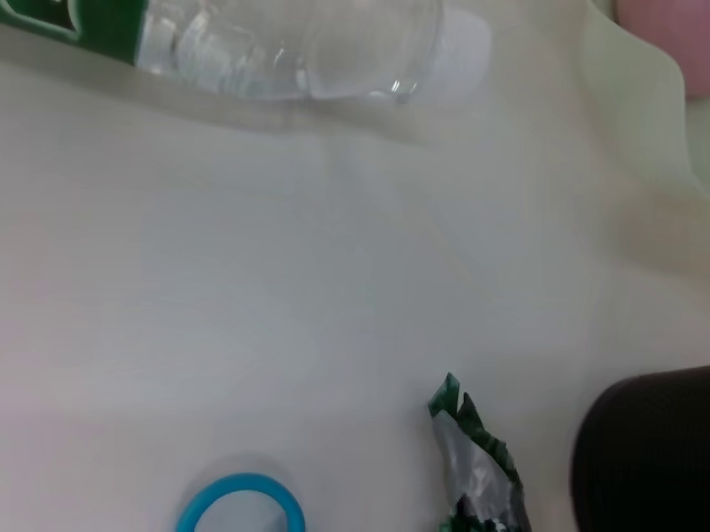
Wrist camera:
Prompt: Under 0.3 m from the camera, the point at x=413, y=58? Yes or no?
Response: Yes

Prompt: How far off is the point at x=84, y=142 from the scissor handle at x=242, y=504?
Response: Approximately 0.108 m

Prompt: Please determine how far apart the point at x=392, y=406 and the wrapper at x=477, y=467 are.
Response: Approximately 0.031 m

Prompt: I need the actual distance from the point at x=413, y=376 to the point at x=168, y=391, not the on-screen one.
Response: Approximately 0.073 m

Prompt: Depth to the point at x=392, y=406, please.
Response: Approximately 0.201 m

